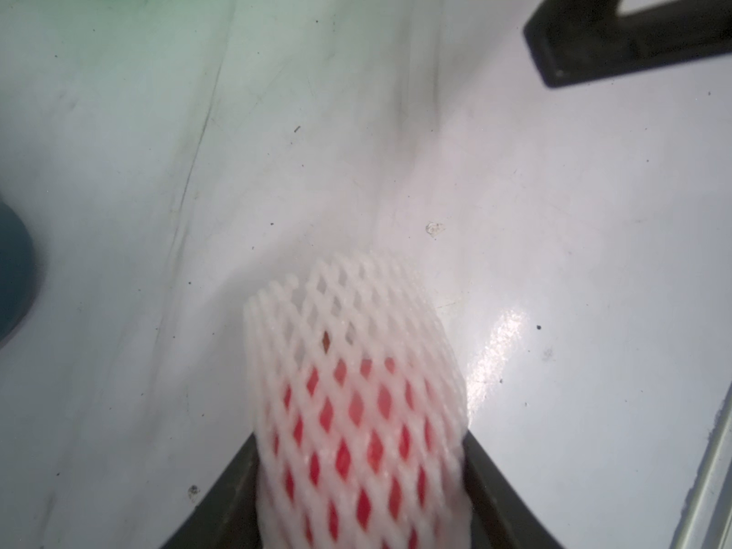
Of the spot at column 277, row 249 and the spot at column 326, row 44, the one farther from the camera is the spot at column 326, row 44.
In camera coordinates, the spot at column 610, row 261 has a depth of 176 millimetres.
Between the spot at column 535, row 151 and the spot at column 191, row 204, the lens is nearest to the spot at column 191, row 204.
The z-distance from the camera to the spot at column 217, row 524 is 55 millimetres.
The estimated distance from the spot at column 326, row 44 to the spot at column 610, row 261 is 202 millimetres.
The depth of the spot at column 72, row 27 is 161 millimetres.
